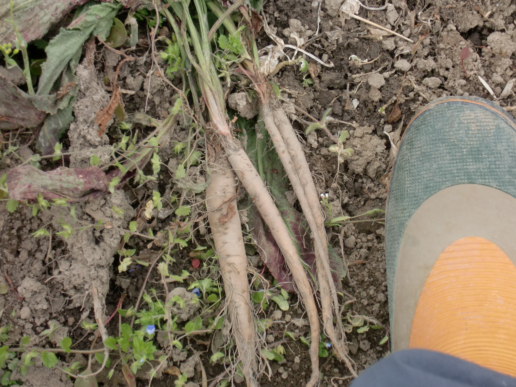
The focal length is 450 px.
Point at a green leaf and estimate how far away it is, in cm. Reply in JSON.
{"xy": [74, 42], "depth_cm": 33.4}
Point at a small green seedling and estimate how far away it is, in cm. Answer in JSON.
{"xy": [341, 147], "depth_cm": 36.7}
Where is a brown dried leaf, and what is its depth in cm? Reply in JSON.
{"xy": [112, 103], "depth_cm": 34.3}
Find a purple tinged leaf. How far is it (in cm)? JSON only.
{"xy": [54, 183], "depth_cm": 31.0}
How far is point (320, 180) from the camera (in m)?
0.394
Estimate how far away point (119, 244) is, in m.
0.354
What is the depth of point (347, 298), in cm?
38.2
